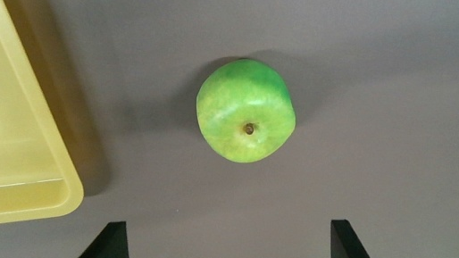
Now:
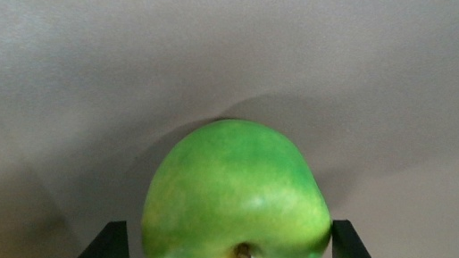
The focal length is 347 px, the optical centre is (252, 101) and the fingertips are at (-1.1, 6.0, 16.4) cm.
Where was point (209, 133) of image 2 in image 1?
[241, 64]
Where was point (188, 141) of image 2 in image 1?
[230, 66]
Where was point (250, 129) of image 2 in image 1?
[263, 66]
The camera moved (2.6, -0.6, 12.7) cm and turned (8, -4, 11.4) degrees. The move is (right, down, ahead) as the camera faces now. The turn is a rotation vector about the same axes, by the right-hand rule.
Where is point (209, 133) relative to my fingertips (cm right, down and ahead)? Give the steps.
In image 1: (241, 64)
Lens distortion: small
With the camera's turn undone = (241, 64) rotated by (-8, 4, -11.4) degrees = (263, 113)
Parallax in x = 263 - 209 = 54 px
Pixels from centre = 263 - 252 = 11 px
Depth = (focal length * move right - pixels from centre * move ahead) / parallax = (347 * 2.6 - 11 * 12.7) / 54 = (902.2 - 139.7) / 54 = 762.5 / 54 = 14.1 cm
Right of the camera = (x - centre x) * depth / focal length = (209 - 252) * 14.1 / 347 = -1.7 cm
Down from the camera = (y - centre y) * depth / focal length = (133 - 101) * 14.1 / 347 = 1.3 cm
Offset = (right, down, depth) - fingertips = (-1.7, 1.3, 14.1) - (-1.1, 6.0, 16.4) = (-0.6, -4.7, -2.3) cm
Between the fingers? no
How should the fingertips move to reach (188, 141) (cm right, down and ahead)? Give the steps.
In image 1: (230, 66)
Lens distortion: small
With the camera's turn undone = (230, 66) rotated by (-8, 4, -11.4) degrees = (253, 117)
Parallax in x = 253 - 188 = 65 px
Pixels from centre = 253 - 252 = 1 px
Depth = (focal length * move right - pixels from centre * move ahead) / parallax = (347 * 2.6 - 1 * 12.7) / 65 = (902.2 - 12.7) / 65 = 889.5 / 65 = 13.7 cm
Right of the camera = (x - centre x) * depth / focal length = (188 - 252) * 13.7 / 347 = -2.5 cm
Down from the camera = (y - centre y) * depth / focal length = (141 - 101) * 13.7 / 347 = 1.6 cm
Offset = (right, down, depth) - fingertips = (-2.5, 1.6, 13.7) - (-1.1, 6.0, 16.4) = (-1.4, -4.4, -2.7) cm
Between the fingers? no
